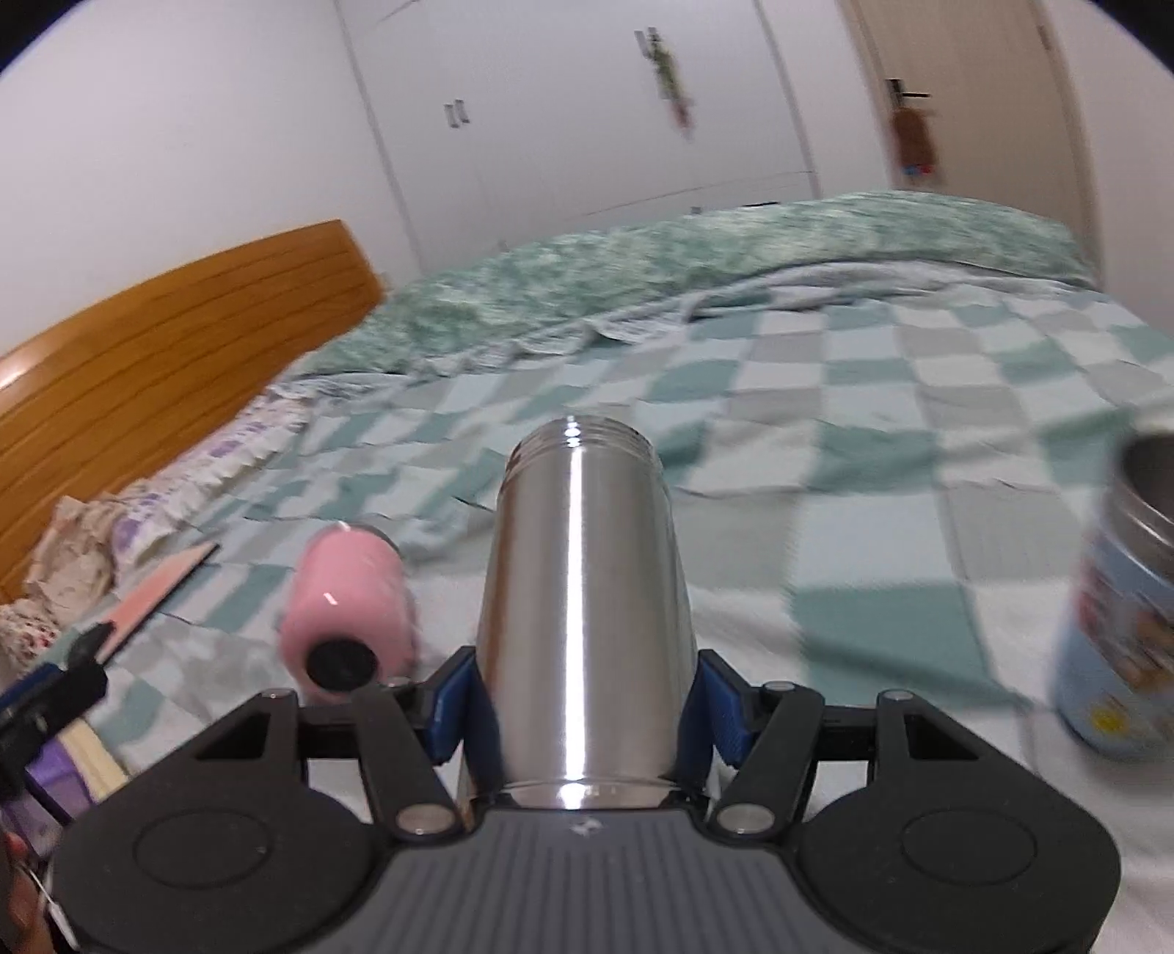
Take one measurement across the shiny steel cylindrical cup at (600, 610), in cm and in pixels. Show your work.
Physical size: about 5.0 cm
Opposite edges: (481, 610), (689, 610)
Apparent size = 689 - 481 = 208 px
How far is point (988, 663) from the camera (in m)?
0.194
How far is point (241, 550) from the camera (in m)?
0.583
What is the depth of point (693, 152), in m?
1.593
